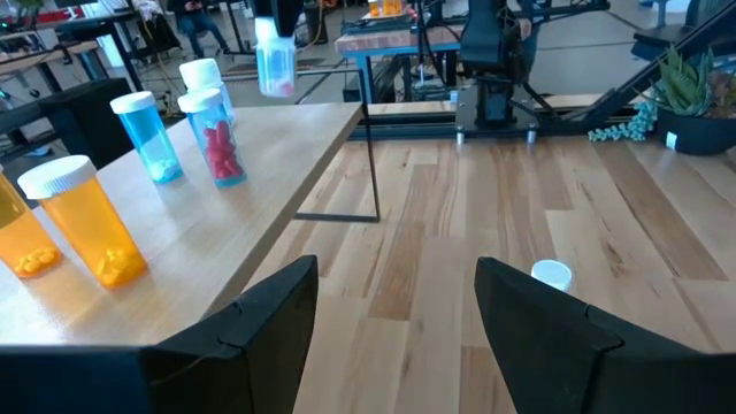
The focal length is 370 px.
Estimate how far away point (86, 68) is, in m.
3.39
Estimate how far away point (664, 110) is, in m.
0.48
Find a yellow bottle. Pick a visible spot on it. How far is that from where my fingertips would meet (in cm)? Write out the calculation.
Where the fingertips would meet: pixel (405, 275), depth ≈ 11.0 cm
Yellow bottle: pixel (60, 183), depth ≈ 15.5 cm
Ahead = object depth - fingertip depth = 15.5 - 11.0 = 4.5 cm
Right of the fingertips ≈ -14.1 cm
Down from the fingertips ≈ -3.0 cm
Straight-line distance = √(ahead² + right² + down²) = √(4.5² + (-14.1)² + (-3.0)²) = 15.1 cm
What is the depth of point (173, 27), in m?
4.41
